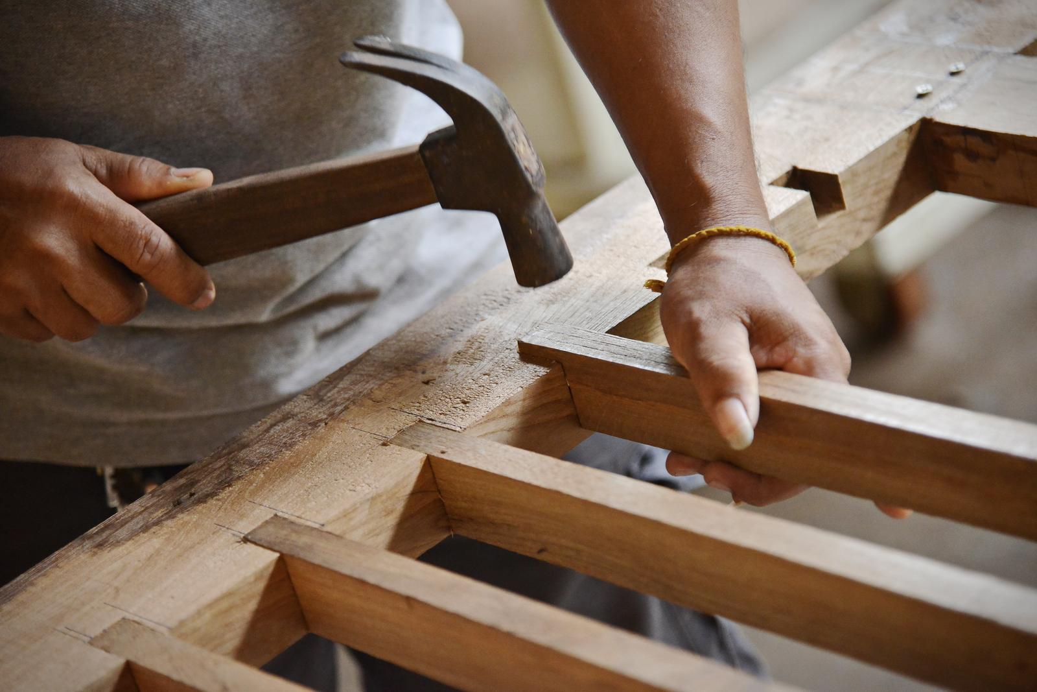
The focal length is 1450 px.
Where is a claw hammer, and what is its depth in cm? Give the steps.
Pixel: (389, 176)
Opposite edges: (146, 214), (535, 155)
Size in the image = sqrt((535 - 146)**2 + (214 - 155)**2) = 393 px
Actual size ~ 18.5 cm
Depth = focal length * actual size / size in the image = 1450 * 18.5 / 393 = 68.3 cm
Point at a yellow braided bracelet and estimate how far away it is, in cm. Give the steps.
Pixel: (719, 231)
Opposite edges: (645, 281), (783, 238)
Size in the image = sqrt((783 - 645)**2 + (281 - 238)**2) = 145 px
Actual size ~ 6.7 cm
Depth = focal length * actual size / size in the image = 1450 * 6.7 / 145 = 67.0 cm
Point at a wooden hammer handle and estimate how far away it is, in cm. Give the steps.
Pixel: (291, 203)
Opposite edges: (163, 228), (426, 176)
Size in the image = sqrt((426 - 163)**2 + (228 - 176)**2) = 268 px
Actual size ~ 13.0 cm
Depth = focal length * actual size / size in the image = 1450 * 13.0 / 268 = 70.3 cm
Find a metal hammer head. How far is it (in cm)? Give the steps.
Pixel: (477, 152)
Opposite edges: (384, 36), (564, 273)
Size in the image = sqrt((564 - 384)**2 + (273 - 36)**2) = 298 px
Actual size ~ 13.6 cm
Depth = focal length * actual size / size in the image = 1450 * 13.6 / 298 = 66.2 cm
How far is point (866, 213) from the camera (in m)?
0.768
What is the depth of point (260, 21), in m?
0.769
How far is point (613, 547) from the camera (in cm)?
58.0
